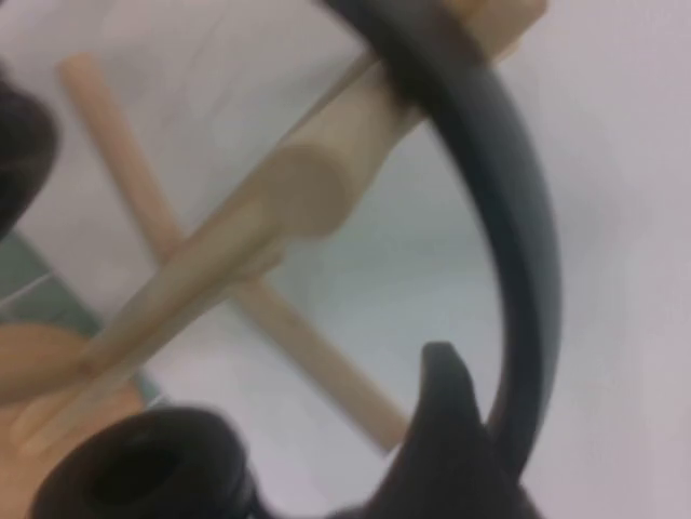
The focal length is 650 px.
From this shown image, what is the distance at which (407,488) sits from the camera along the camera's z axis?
7.0cm

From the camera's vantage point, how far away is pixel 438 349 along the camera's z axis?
0.110 m

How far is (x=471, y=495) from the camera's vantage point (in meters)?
0.068

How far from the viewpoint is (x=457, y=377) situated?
0.323ft

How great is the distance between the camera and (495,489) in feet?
0.227

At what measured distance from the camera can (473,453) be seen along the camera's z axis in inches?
3.06
